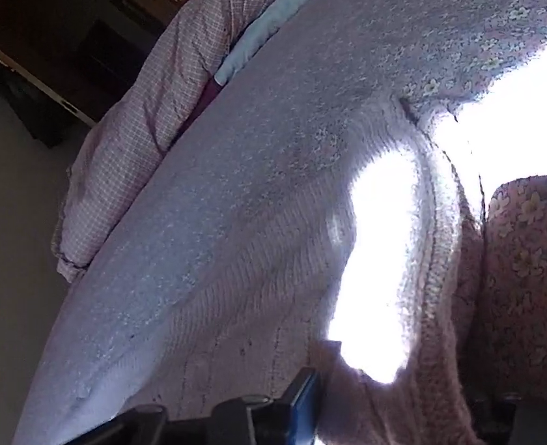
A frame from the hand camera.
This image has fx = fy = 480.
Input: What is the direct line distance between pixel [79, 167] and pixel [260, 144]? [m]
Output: 0.996 m.
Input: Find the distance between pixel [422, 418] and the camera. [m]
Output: 0.098 m.
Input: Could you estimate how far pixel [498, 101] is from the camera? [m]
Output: 0.199 m.
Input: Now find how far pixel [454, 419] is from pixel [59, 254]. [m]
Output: 1.130 m.
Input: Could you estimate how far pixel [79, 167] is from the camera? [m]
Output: 1.305 m.
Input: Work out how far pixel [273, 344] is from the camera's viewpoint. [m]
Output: 0.203 m.
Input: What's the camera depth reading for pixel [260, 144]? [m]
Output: 0.476 m.
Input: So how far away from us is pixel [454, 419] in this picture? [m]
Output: 0.092 m.
